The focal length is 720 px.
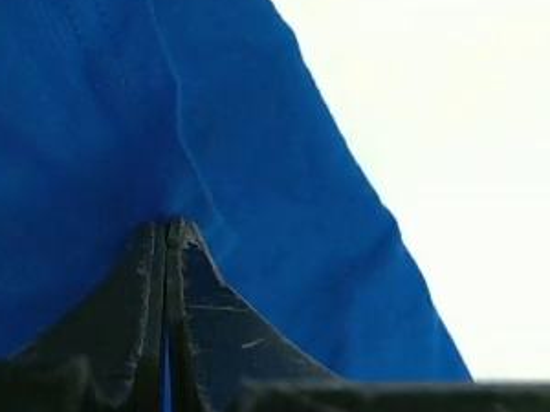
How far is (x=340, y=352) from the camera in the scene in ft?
0.632

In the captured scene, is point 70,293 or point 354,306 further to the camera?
point 354,306

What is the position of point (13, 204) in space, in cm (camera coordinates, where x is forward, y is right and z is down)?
(15.7, -5.9, 0.0)

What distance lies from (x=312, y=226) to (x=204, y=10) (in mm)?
61

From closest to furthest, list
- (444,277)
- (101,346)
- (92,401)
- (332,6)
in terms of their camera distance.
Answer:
(92,401), (101,346), (332,6), (444,277)

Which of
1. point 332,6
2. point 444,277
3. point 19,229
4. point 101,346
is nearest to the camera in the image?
point 101,346

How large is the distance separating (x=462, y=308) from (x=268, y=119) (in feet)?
0.270

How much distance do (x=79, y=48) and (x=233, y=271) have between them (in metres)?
0.065

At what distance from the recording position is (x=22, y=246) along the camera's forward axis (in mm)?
159

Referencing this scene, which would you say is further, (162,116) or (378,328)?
(378,328)

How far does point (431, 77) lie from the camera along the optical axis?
19.6 cm

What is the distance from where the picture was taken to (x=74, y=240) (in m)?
0.161

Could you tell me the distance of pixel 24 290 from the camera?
16.0cm

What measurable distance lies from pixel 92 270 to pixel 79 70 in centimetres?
4.6

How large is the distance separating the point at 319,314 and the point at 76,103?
0.082 metres

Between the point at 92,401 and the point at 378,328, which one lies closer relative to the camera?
the point at 92,401

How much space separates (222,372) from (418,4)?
0.462ft

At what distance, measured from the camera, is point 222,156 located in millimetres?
171

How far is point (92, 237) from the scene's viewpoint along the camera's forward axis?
0.529 feet

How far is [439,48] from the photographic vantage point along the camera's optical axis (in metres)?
0.195

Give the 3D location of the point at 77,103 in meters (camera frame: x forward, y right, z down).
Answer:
(0.156, -0.044, -0.023)

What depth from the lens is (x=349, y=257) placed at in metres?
0.191

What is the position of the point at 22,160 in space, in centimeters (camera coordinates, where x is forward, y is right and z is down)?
(15.5, -5.7, -1.0)
